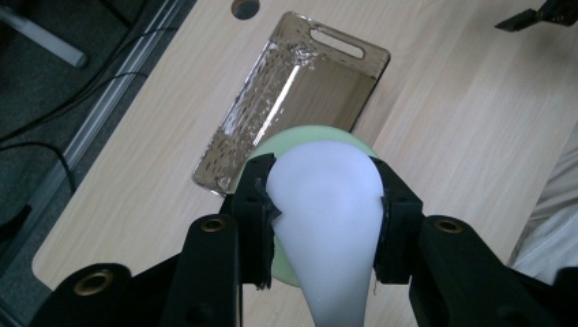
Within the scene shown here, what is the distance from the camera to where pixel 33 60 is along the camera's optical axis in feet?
4.335

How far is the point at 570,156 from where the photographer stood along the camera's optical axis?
1.371 ft

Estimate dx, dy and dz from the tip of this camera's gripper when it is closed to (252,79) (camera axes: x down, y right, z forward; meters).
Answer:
(-0.122, -0.059, 0.290)

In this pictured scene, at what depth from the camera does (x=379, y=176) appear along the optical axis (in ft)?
0.290

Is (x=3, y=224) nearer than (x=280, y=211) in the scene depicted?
No

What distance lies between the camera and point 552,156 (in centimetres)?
39.6

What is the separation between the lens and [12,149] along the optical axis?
126.4cm

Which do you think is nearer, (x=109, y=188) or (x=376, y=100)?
(x=376, y=100)

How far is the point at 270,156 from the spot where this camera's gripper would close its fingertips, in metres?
0.020

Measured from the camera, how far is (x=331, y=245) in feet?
0.257

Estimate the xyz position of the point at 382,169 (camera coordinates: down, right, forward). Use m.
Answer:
(0.002, 0.031, 0.099)

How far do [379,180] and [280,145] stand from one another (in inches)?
2.07

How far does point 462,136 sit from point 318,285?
16.52 inches

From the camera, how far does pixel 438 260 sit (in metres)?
0.061

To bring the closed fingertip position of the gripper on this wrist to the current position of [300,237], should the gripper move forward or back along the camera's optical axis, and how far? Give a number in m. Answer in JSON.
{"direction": "back", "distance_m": 0.032}

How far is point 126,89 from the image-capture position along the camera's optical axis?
1233 mm

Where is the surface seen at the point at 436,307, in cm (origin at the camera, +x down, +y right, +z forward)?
(3.1, 3.2, 6.4)

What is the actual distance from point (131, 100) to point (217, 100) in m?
0.933

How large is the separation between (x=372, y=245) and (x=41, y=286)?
152.1cm

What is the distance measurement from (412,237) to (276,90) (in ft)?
1.335

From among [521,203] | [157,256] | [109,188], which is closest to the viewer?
[521,203]

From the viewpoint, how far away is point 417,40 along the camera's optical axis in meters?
0.448

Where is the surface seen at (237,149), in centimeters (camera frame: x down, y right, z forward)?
(-2.2, -7.9, 45.5)

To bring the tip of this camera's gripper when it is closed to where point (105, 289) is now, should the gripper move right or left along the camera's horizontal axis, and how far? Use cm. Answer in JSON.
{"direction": "left", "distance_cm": 4.4}

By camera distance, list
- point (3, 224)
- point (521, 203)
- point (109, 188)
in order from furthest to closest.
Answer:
point (3, 224) → point (109, 188) → point (521, 203)

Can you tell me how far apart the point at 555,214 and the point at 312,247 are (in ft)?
1.628

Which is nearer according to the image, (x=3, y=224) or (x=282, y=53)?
(x=282, y=53)
